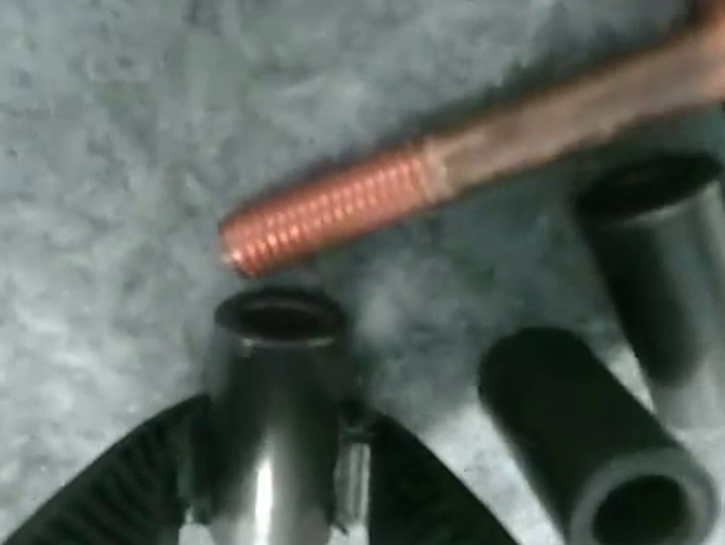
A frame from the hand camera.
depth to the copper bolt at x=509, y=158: 11.3 cm
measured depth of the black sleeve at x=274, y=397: 10.9 cm
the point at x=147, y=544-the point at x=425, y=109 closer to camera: The point at x=147, y=544
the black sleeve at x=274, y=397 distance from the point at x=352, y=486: 2.0 cm
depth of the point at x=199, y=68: 11.6 cm
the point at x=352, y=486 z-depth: 11.8 cm
